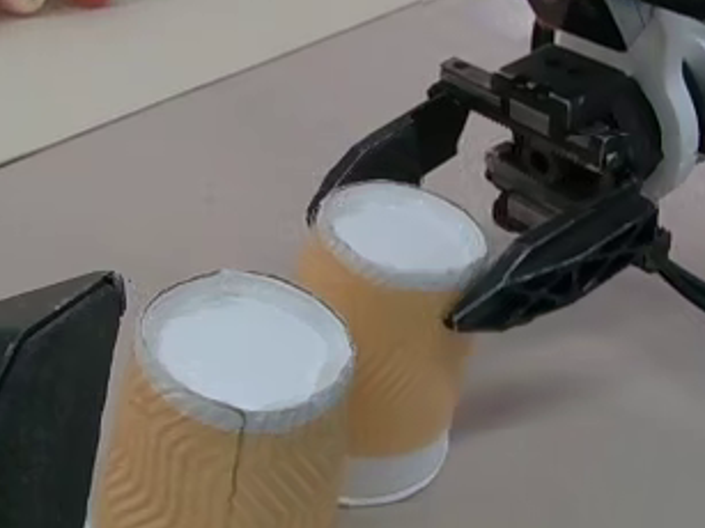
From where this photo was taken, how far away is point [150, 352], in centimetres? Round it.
That's 21 cm.
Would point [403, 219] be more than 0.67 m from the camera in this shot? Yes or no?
No.
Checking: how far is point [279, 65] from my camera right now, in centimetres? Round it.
Estimated at 57 cm.
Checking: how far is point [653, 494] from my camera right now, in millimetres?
About 314 mm from the camera.
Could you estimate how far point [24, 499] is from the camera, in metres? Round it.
I'd estimate 0.07 m.
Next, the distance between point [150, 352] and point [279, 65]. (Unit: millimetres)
393 mm or so.
